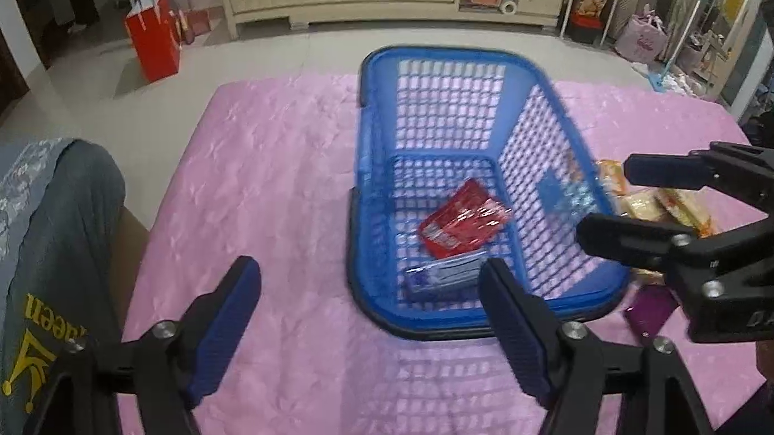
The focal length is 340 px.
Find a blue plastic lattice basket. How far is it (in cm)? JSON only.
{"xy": [444, 117], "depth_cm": 37.2}
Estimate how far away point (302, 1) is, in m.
1.46
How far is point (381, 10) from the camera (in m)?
1.52
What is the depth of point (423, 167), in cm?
39.1
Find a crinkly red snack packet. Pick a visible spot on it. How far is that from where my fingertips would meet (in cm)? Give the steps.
Where the fingertips would meet: at (366, 256), depth ~ 13.1 cm
Crinkly red snack packet: at (472, 217), depth ~ 32.7 cm
Ahead = object depth - fingertip depth = 32.7 - 13.1 = 19.6 cm
Right of the fingertips ~ 10.4 cm
Down from the fingertips ~ 1.5 cm
Straight-line distance = sqrt(ahead**2 + right**2 + down**2) = sqrt(19.6**2 + 10.4**2 + 1.5**2) = 22.2 cm
